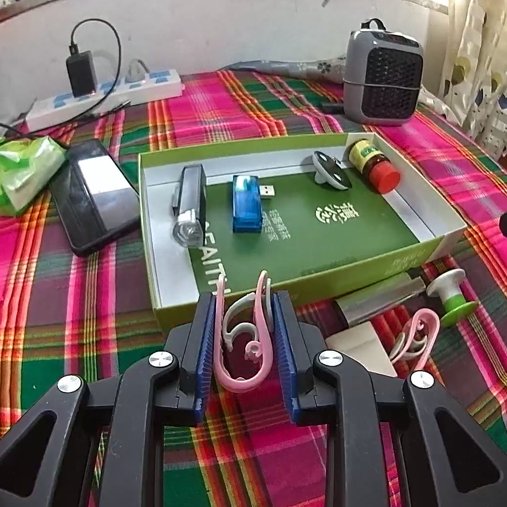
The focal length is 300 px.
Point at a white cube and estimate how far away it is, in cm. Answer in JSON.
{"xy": [358, 348], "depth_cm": 15.3}
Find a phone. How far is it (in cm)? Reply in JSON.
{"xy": [97, 195], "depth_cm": 25.3}
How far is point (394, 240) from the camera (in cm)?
23.0
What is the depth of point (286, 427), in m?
0.14
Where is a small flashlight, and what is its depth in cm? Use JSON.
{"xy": [191, 208], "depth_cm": 20.3}
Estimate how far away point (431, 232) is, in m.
0.24
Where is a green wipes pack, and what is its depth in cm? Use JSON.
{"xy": [9, 173], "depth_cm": 22.2}
